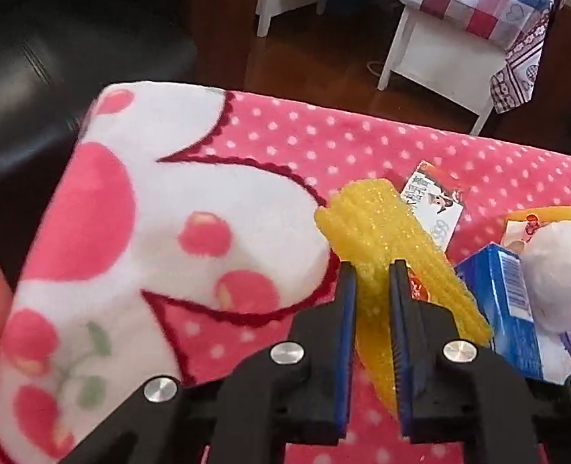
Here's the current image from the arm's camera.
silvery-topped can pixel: Not in view.
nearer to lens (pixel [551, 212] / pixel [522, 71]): Pixel [551, 212].
